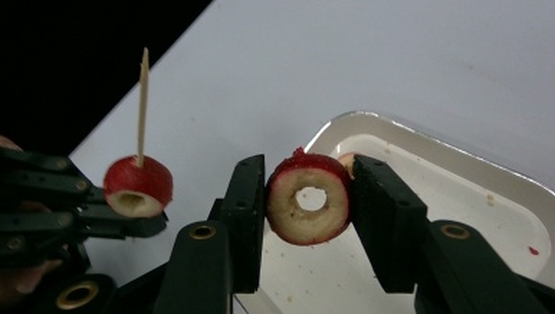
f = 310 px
<question>depth of the surface at [358, 43] relative to the surface at [43, 218], how much more
Answer in m. Reply in plain English.</question>
<answer>Estimated 0.112 m.</answer>
<question>What is the true 3D distance from the surface at [43, 218] to the surface at [537, 167], in m? Reply in plain English.</question>
<answer>About 0.262 m, straight-line.</answer>
<question>Please determine how far apart the surface at [358, 43] and the surface at [286, 271] are. Answer in m. Reply in plain English.</question>
<answer>Just about 0.199 m.</answer>
<question>Depth of the surface at [361, 198] from the viewer, in m? Reply in plain English.</question>
<answer>About 0.093 m from the camera.</answer>
<question>How far away does the surface at [166, 180] sit from the point where this was shot, in m? Reply in plain English.</question>
<answer>Maybe 0.149 m.</answer>
<question>Which is nearer to us in this shot, the surface at [537, 167] or the surface at [286, 271]? Reply in plain English.</question>
<answer>The nearer one is the surface at [537, 167].</answer>
<question>Camera-to-surface at [306, 138] range, in m? Reply in plain English.</question>
<answer>0.251 m.</answer>
<question>Distance, the surface at [166, 180] to the surface at [306, 138], in m? Reply in plain English.</question>
<answer>approx 0.130 m</answer>
